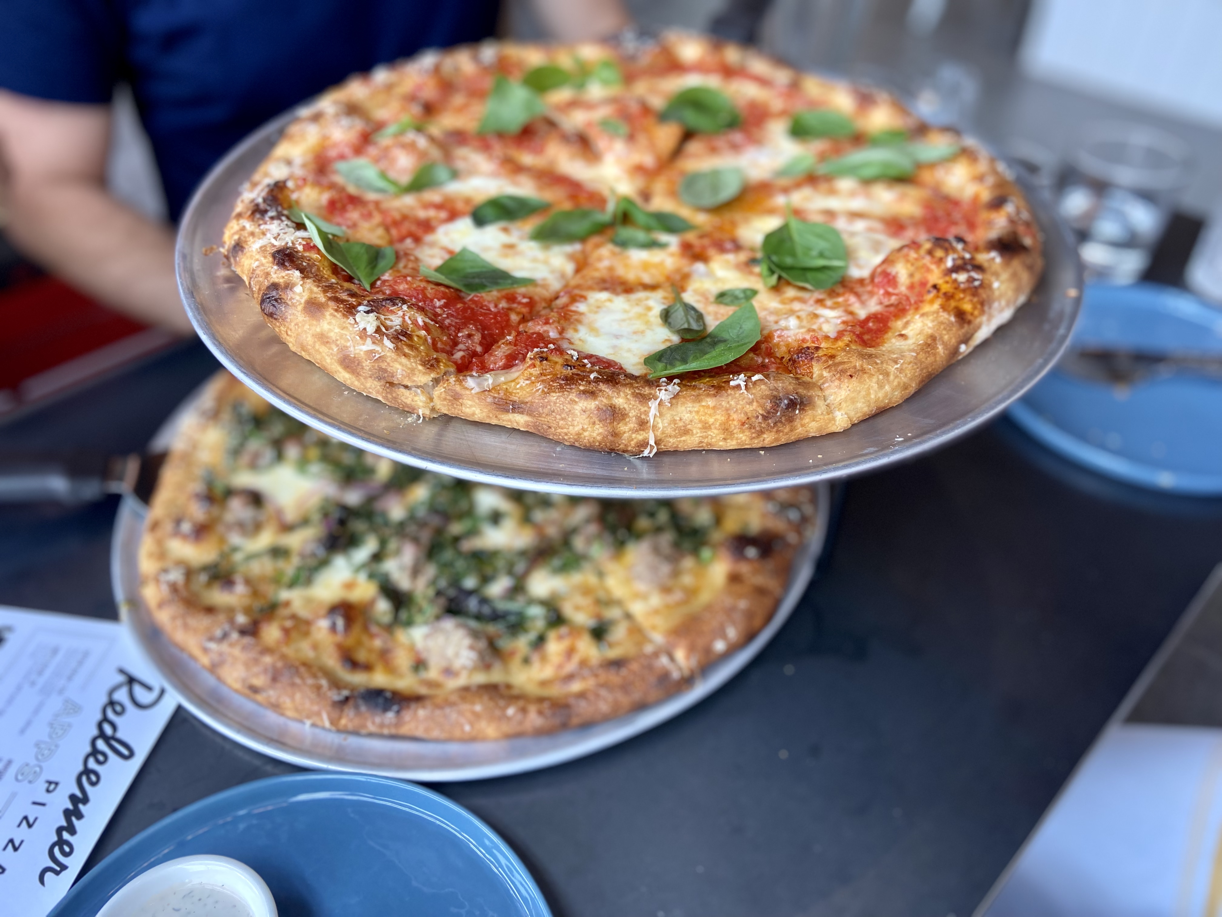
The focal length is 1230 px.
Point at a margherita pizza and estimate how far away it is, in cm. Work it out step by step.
Pixel: (627, 242)
Edges: (230, 224), (1036, 260)
Apparent size = √((1036 − 230)² + (260 − 224)²) = 807 px
Real size ≈ 29.9 cm
Distance from the camera = focal length × real size / apparent size = 1230 × 29.9 / 807 = 45.6 cm
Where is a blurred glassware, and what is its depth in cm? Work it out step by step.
Pixel: (1121, 196)
Edges: (1101, 281), (1138, 124)
Apparent size = √((1138 − 1101)² + (281 − 124)²) = 161 px
Real size ≈ 9.3 cm
Distance from the camera = focal length × real size / apparent size = 1230 × 9.3 / 161 = 71.0 cm
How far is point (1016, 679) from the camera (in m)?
0.49
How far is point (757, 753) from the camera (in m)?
0.45
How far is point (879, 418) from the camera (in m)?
0.40
